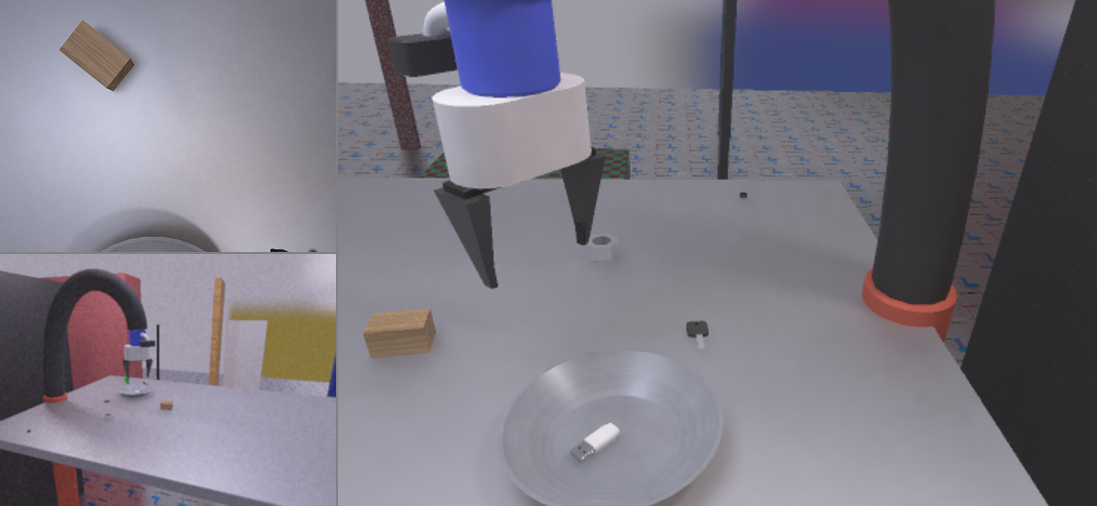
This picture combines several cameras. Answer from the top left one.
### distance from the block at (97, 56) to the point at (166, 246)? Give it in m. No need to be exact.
about 0.16 metres

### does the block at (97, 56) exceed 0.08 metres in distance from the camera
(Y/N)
Y

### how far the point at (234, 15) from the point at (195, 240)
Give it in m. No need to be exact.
about 0.20 metres

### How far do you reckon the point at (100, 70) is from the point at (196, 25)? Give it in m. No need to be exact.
about 0.09 metres

